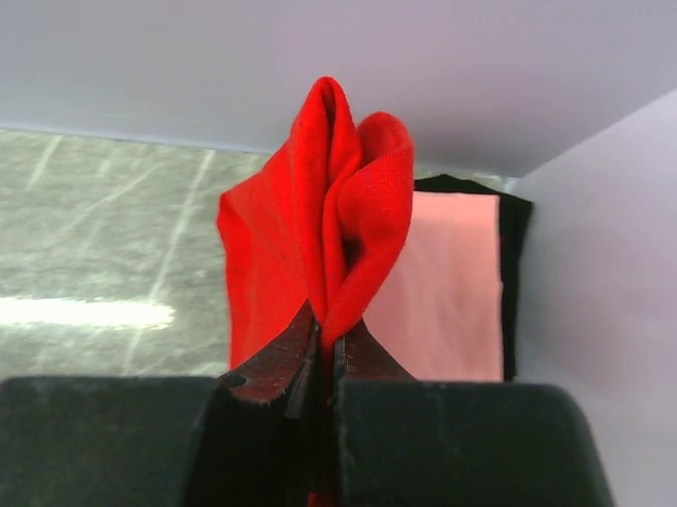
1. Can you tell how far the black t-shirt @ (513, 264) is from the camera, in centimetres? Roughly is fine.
46 centimetres.
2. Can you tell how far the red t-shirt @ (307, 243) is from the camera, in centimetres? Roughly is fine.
11 centimetres.
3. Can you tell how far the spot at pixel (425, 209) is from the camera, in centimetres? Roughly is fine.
39 centimetres.
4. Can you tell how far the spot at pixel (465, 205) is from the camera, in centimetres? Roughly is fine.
40 centimetres.
